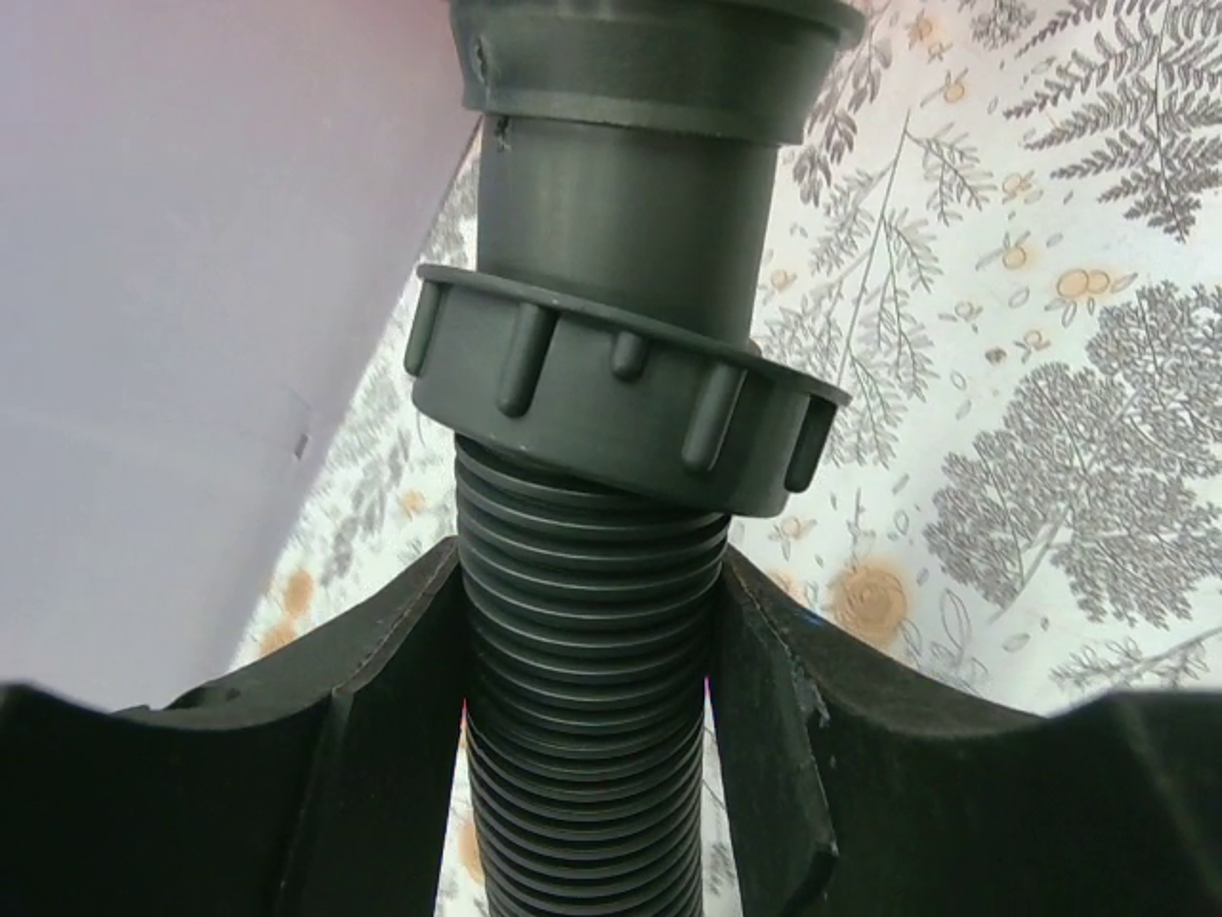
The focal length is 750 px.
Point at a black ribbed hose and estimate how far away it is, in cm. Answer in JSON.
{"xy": [587, 577], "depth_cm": 10.9}
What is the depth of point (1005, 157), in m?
0.304
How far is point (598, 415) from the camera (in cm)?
9.5
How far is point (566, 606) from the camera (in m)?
0.110
